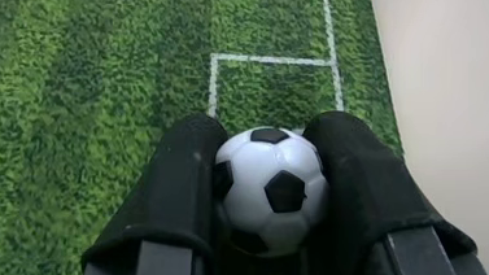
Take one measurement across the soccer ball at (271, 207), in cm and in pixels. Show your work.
True size ≈ 2.0 cm
Endpoints: (271, 129), (271, 256)
Apparent size = 256 - 129 = 127 px
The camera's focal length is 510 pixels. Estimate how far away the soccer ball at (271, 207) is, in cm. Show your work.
Distance from the camera = focal length × true size / apparent size = 510 × 2.0 / 127 = 8.0 cm
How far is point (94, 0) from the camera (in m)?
0.134
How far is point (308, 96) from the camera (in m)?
0.117
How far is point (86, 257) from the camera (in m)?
0.061
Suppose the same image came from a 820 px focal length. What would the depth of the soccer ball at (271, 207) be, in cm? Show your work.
Distance from the camera = focal length × true size / apparent size = 820 × 2.0 / 127 = 12.9 cm
